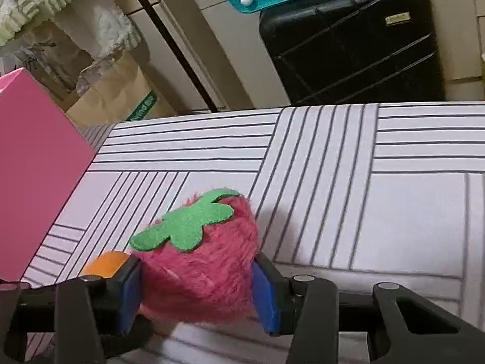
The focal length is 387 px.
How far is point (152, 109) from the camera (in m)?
1.205
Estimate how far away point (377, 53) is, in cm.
64.3
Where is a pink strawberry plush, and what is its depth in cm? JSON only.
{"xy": [201, 263], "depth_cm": 13.6}
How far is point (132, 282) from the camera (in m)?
0.122
